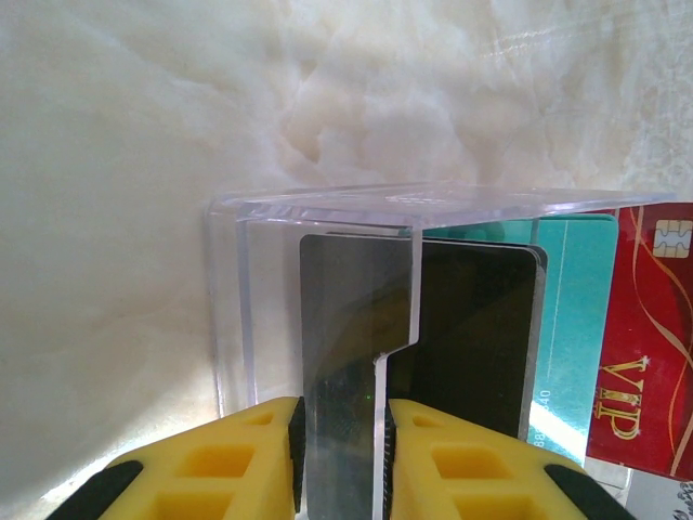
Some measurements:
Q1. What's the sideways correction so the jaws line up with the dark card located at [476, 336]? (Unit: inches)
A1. 1.1 inches right

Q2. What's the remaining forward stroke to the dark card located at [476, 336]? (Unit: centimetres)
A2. 0.6 centimetres

